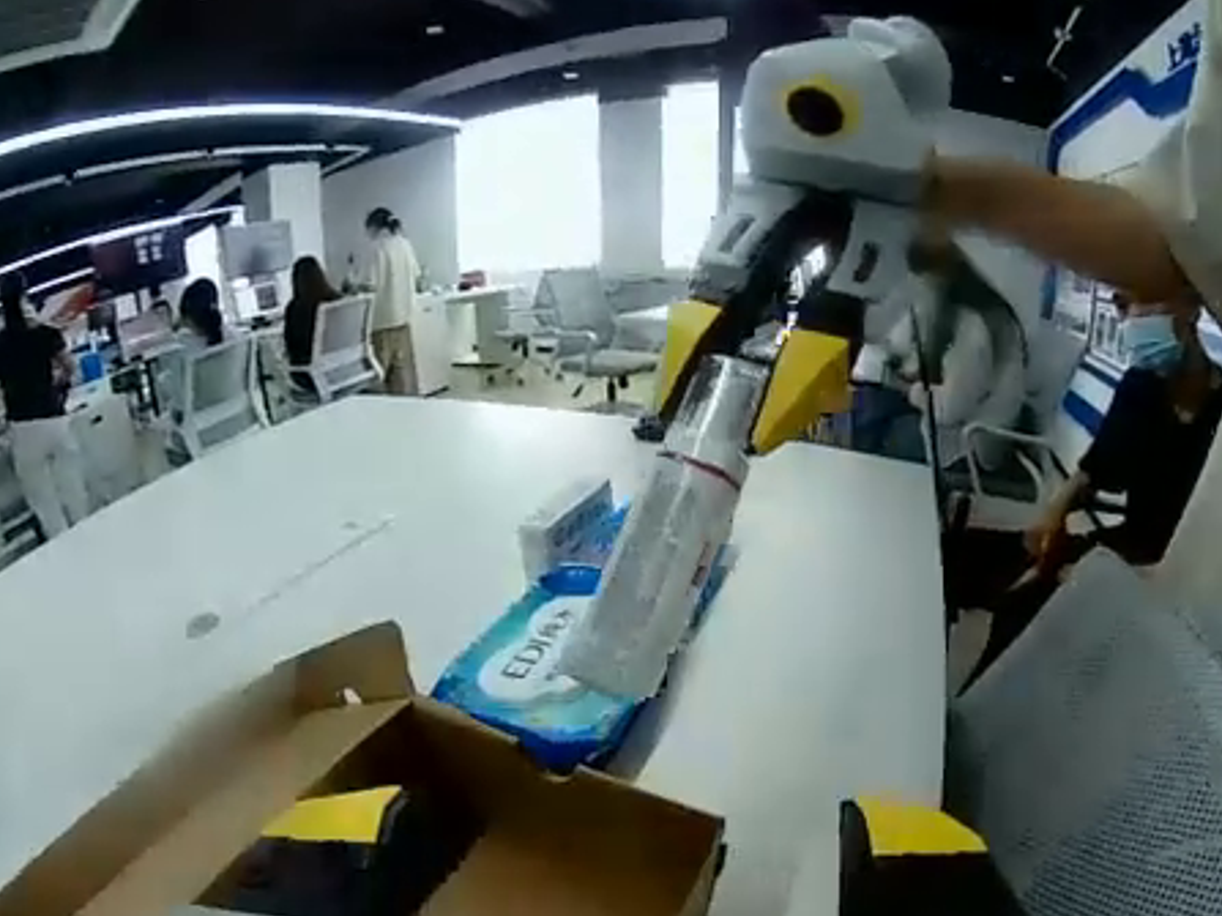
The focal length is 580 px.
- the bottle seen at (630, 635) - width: 33 mm
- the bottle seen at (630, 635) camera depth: 189 mm
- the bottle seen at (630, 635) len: 122 mm
